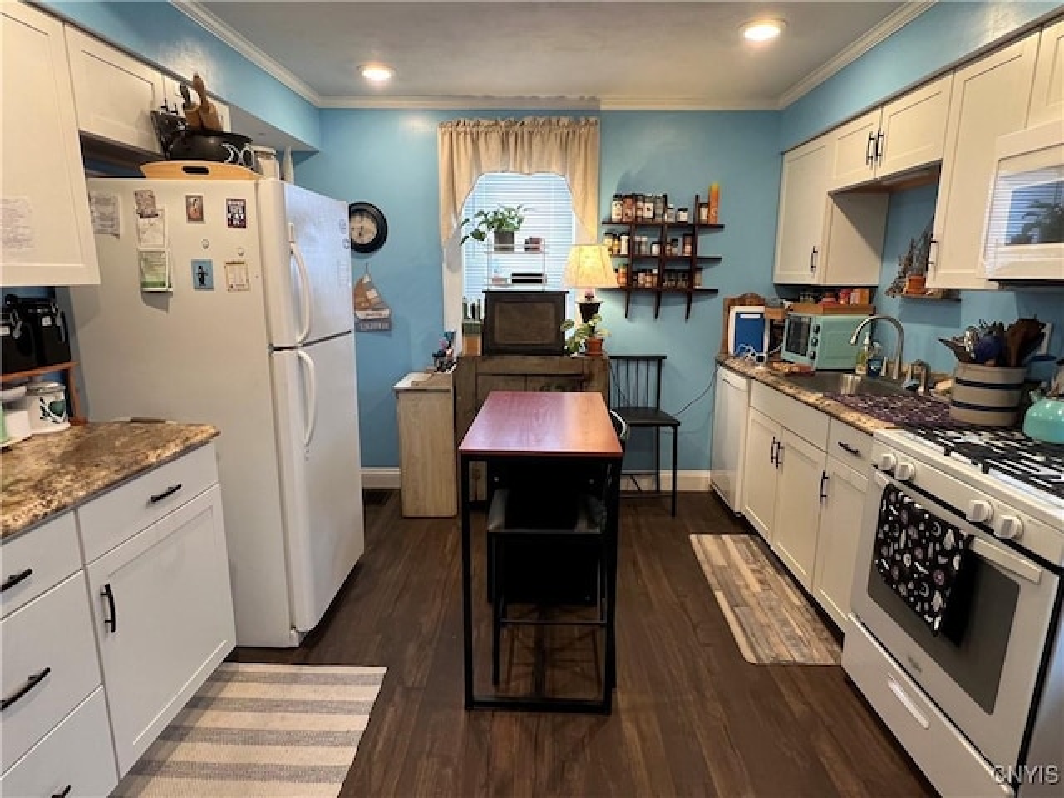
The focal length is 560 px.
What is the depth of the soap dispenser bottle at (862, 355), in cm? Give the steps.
Edges: (866, 335), (862, 375)
Actual size ≈ 21.0 cm
Apparent size = √((866 - 862)² + (375 - 335)²) = 40 px
Distance = focal length · actual size / apparent size = 560 · 21.0 / 40 = 294.0 cm
